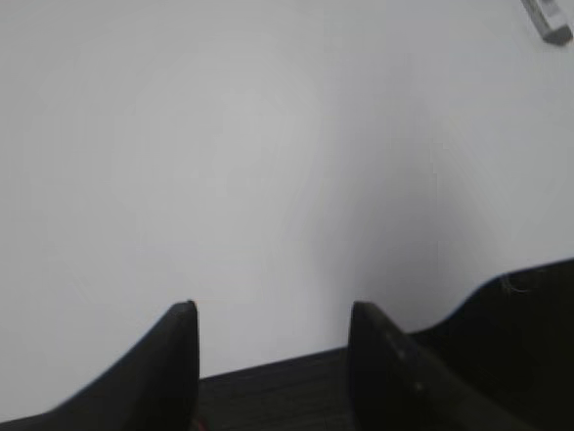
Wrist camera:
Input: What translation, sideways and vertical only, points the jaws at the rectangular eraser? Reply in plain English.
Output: Needs 16.0 centimeters right and 8.5 centimeters up to point at the rectangular eraser.
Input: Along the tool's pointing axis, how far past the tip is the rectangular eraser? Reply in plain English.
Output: The rectangular eraser: 21.1 centimeters.
